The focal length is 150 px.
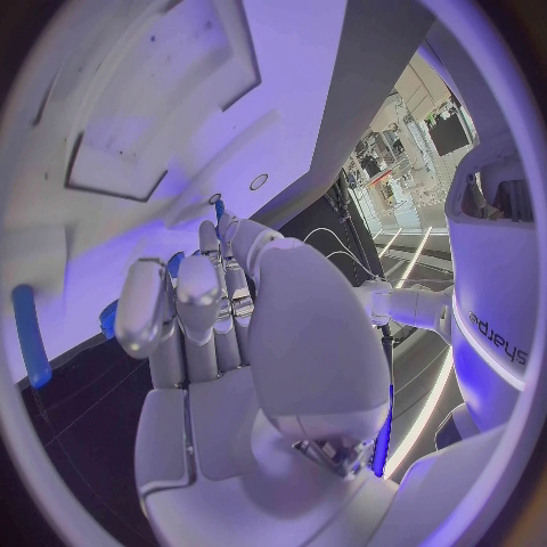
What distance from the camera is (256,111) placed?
73 mm

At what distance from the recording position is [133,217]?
0.077 meters

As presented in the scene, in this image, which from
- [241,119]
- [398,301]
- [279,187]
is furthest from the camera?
[398,301]

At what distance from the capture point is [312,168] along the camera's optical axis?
0.775ft

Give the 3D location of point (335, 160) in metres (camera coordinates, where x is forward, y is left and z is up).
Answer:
(0.273, -0.144, 0.192)

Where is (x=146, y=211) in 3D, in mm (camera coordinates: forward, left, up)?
(83, 83, 34)

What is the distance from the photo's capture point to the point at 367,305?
0.401m

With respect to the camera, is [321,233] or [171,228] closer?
[171,228]

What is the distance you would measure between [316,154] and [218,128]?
0.176 metres

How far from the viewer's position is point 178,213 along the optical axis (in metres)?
0.110

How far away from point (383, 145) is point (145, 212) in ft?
12.227

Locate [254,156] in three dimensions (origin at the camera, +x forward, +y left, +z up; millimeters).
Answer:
(113, 11, 77)

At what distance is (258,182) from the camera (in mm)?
156

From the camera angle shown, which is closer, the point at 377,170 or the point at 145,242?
the point at 145,242

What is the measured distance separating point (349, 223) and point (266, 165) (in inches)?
25.14

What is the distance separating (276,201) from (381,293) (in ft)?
1.275

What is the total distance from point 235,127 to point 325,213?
0.660m

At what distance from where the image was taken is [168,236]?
125mm

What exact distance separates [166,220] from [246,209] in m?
0.117

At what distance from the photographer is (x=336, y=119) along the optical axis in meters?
0.133

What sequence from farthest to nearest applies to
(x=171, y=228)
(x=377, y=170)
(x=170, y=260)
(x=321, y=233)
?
(x=377, y=170)
(x=321, y=233)
(x=170, y=260)
(x=171, y=228)

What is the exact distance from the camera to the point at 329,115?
0.121 metres

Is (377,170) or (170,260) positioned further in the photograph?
(377,170)
